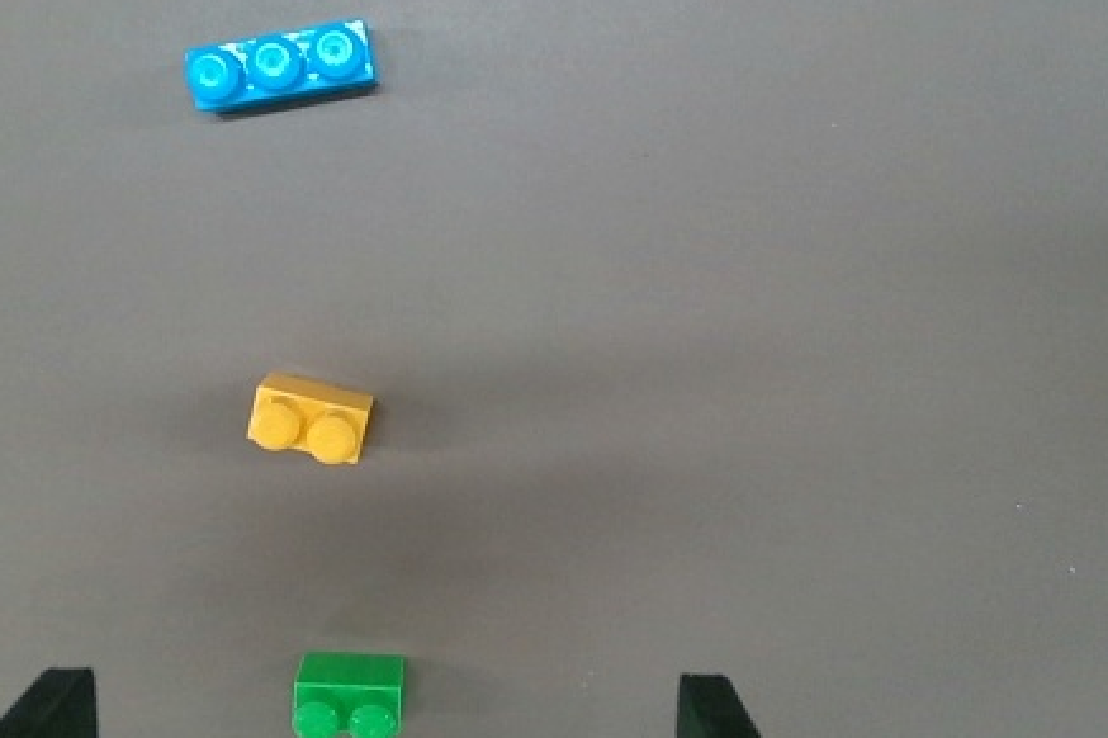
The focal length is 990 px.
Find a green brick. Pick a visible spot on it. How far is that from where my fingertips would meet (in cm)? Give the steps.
Where the fingertips would meet: pixel (392, 694), depth ≈ 16.4 cm
Green brick: pixel (341, 691), depth ≈ 56.9 cm
Ahead = object depth − fingertip depth = 56.9 − 16.4 = 40.5 cm
Right of the fingertips ≈ -5.5 cm
Down from the fingertips ≈ 15.1 cm
Distance = √(ahead² + right² + down²) = √(40.5² + (-5.5)² + 15.1²) = 43.6 cm
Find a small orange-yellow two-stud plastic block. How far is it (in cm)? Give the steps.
Position in the image: (320, 419)
Edges: (255, 406), (364, 432)
Span in pixels = √((364 − 255)² + (432 − 406)²) = 112 px
Physical span ≈ 6.0 cm
Distance from the camera = focal length × physical span / span in pixels = 990 × 6.0 / 112 = 53.0 cm
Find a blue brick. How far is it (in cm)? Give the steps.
Position in the image: (325, 59)
Edges: (188, 86), (372, 51)
Span in pixels = √((372 − 188)² + (86 − 51)²) = 187 px
Physical span ≈ 9.4 cm
Distance from the camera = focal length × physical span / span in pixels = 990 × 9.4 / 187 = 49.8 cm
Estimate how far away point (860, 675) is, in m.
0.608
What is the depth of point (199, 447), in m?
0.577
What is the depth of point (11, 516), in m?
0.583
